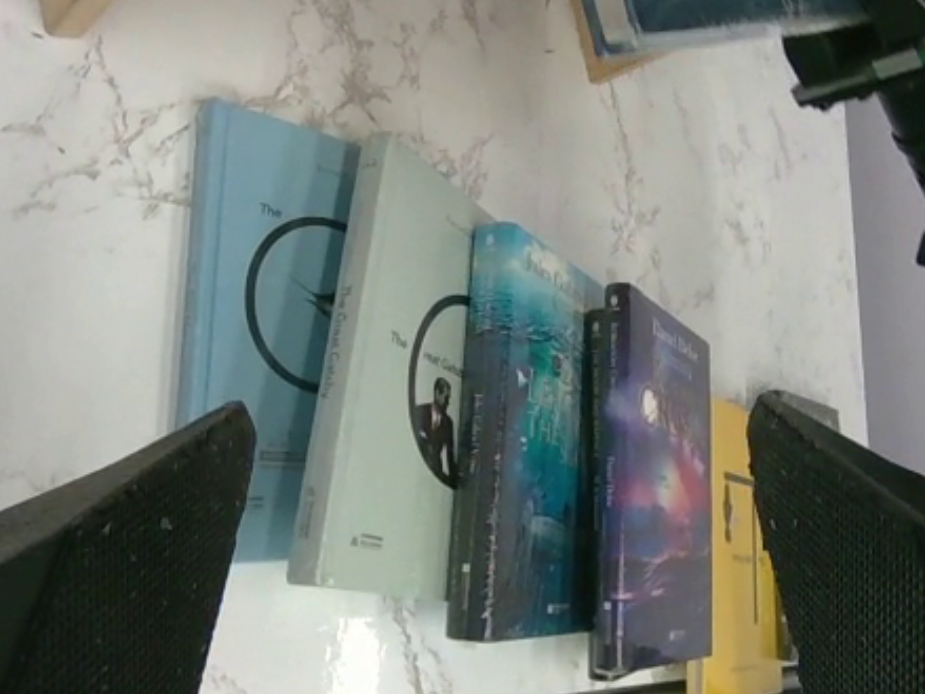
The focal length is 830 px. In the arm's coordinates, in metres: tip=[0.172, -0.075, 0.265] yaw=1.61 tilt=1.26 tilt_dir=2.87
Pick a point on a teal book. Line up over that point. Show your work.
Teal book: at (519, 581)
Spot straight below the gripper: (59, 471)
Offset right in the image ≈ 0.208 m
Offset up in the image ≈ -0.050 m
Image right, in the arm's axes = (cos(yaw), sin(yaw)) = (cos(1.61), sin(1.61)) = (-0.039, 0.999)
Image up, in the arm's axes = (-sin(yaw), cos(yaw)) = (-0.999, -0.039)
Move = offset right × image right + offset up × image up = 0.208 × (-0.039, 0.999) + (-0.050) × (-0.999, -0.039) = (0.042, 0.210) m
Target = tip + move = (0.172, -0.075) + (0.042, 0.210) = (0.214, 0.135) m
Length of the move = √(0.042² + 0.210²) = 0.214 m
Already lined up (within 0.02 m)? 0.214 ≥ 0.02, so no
